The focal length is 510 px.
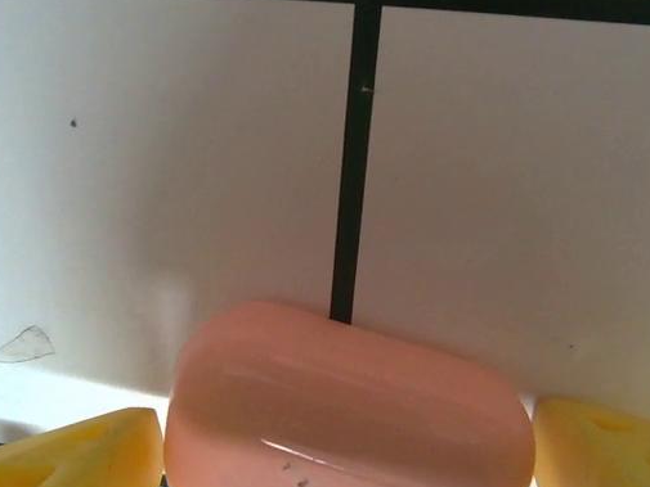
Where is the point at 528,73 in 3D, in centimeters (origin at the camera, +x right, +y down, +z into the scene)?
(2.9, -2.4, 7.1)

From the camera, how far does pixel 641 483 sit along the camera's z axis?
6.1cm

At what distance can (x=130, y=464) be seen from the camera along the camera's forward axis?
0.268 ft

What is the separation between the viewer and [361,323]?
0.089 meters

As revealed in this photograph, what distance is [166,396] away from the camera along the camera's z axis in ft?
0.337

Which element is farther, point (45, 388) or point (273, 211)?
point (45, 388)

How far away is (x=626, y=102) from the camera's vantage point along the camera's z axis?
0.229 feet

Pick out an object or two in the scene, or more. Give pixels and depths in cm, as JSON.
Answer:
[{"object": "white grid table", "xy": [539, 188], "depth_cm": 7.6}]

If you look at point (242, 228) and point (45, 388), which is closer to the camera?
point (242, 228)

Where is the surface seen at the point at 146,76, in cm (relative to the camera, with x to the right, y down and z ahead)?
(-2.8, -2.6, 8.1)

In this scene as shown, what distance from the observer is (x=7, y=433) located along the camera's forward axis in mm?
115

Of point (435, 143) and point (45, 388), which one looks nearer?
point (435, 143)

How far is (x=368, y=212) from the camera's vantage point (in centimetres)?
8.2

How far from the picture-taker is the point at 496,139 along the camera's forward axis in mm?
75

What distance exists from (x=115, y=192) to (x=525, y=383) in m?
0.079

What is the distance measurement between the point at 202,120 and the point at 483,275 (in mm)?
52

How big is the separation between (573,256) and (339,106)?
0.142 ft
